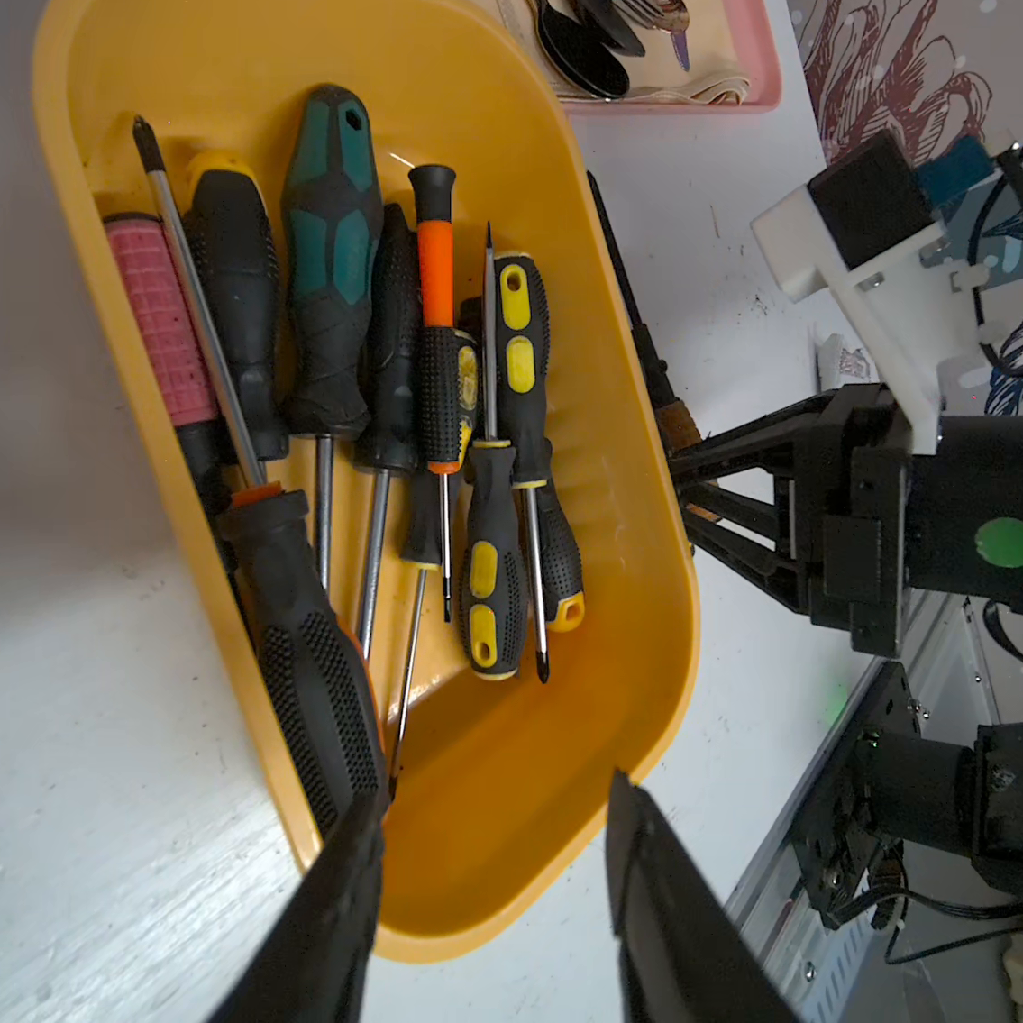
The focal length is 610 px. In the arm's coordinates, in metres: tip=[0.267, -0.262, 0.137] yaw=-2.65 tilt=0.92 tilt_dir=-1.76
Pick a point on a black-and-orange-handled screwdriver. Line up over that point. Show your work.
Black-and-orange-handled screwdriver: at (311, 664)
Where the gripper would land: (291, 729)
Gap right in the image ~ 0.004 m
Gap up in the image ~ 0.015 m
Image right, in the arm's axes = (cos(yaw), sin(yaw)) = (cos(-2.65), sin(-2.65)) = (-0.882, -0.472)
Image up, in the arm's axes = (-sin(yaw), cos(yaw)) = (0.472, -0.882)
Move = gap right * image right + gap up * image up = 0.004 * (-0.882, -0.472) + 0.015 * (0.472, -0.882) = (0.004, -0.015) m
Target = tip + move = (0.267, -0.262) + (0.004, -0.015) = (0.271, -0.277) m
Length of the move = sqrt(0.004**2 + (-0.015)**2) = 0.016 m
Lined up to begin with (within 0.02 m)? 0.016 < 0.02, so yes
